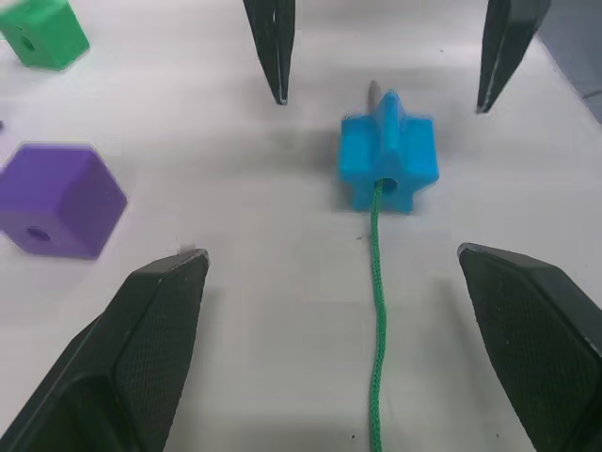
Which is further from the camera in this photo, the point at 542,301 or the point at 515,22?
the point at 515,22

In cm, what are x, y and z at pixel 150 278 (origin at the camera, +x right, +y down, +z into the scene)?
(-3.0, 1.1, 7.4)

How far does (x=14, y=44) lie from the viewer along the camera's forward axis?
0.674 feet

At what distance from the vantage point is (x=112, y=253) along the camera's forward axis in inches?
5.29

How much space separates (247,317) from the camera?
0.115 meters

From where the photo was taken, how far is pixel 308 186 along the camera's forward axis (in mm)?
147

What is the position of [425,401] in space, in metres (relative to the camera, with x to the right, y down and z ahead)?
(0.033, 0.047, 0.097)

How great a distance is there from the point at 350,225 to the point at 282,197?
29 mm

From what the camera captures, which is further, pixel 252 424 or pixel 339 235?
pixel 339 235

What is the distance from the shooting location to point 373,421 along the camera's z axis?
9.5cm

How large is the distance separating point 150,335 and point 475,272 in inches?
2.95

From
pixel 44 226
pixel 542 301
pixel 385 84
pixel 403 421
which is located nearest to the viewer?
pixel 542 301

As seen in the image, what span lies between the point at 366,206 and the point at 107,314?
9.3cm

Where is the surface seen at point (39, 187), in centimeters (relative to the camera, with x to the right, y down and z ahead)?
(-8.3, -1.2, 11.7)

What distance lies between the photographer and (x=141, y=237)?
0.138 meters

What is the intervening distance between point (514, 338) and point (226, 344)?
0.075 m

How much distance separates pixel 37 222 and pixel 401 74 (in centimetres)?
17.3

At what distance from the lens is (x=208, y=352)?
0.109 meters

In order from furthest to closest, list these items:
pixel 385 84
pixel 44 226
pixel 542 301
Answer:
pixel 385 84 > pixel 44 226 > pixel 542 301

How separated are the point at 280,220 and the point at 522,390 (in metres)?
0.089

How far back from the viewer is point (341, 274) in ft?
0.398

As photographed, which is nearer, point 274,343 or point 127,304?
point 127,304

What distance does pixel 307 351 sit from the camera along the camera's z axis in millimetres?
107
